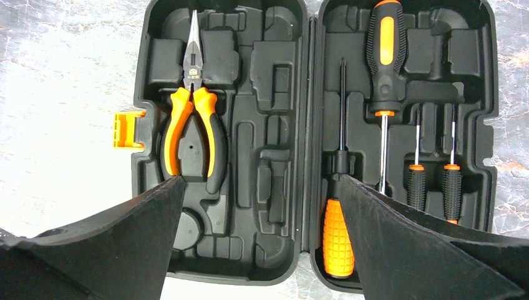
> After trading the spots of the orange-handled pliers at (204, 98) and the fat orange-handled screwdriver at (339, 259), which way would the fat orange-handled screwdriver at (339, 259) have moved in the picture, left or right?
Left
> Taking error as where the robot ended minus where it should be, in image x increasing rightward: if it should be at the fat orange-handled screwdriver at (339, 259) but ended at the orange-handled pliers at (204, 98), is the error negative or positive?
Negative
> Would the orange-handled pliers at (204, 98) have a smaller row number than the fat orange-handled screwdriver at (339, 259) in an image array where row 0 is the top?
Yes
